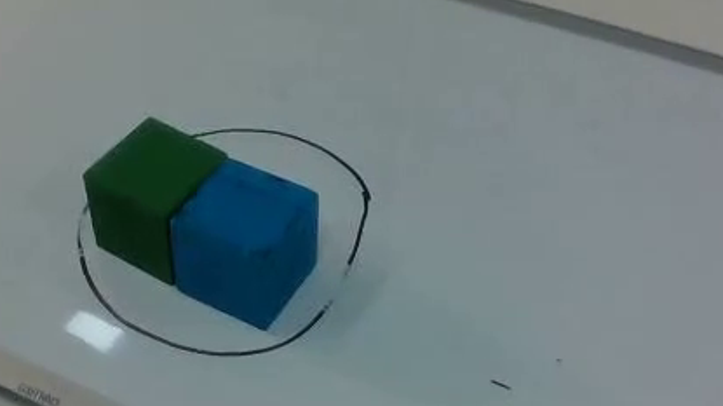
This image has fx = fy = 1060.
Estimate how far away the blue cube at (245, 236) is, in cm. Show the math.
Real size ≈ 6.7 cm
Endpoints: (213, 307), (273, 176)
Size in pixels = sqrt((273 - 213)^2 + (307 - 176)^2) = 144 px
Depth = focal length * real size / size in pixels = 1060 * 6.7 / 144 = 49.3 cm
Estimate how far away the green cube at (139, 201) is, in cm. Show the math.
Real size ≈ 6.6 cm
Endpoints: (117, 256), (171, 127)
Size in pixels = sqrt((171 - 117)^2 + (256 - 127)^2) = 140 px
Depth = focal length * real size / size in pixels = 1060 * 6.6 / 140 = 50.0 cm
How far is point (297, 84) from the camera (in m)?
0.610
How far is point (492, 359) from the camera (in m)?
0.476
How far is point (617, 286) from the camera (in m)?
0.503
